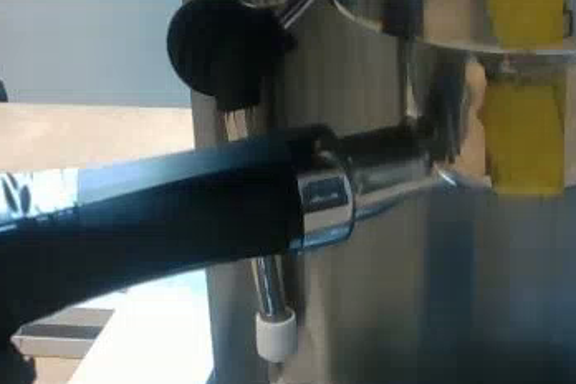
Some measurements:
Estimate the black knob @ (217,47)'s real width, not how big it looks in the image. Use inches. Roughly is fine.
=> About 1 inch.
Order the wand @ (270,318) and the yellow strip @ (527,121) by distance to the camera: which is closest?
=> The yellow strip.
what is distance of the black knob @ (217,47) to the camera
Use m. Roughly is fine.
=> About 0.26 metres.
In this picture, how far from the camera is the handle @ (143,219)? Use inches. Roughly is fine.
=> About 8 inches.
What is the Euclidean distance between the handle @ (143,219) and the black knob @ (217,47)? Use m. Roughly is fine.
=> About 0.08 metres.
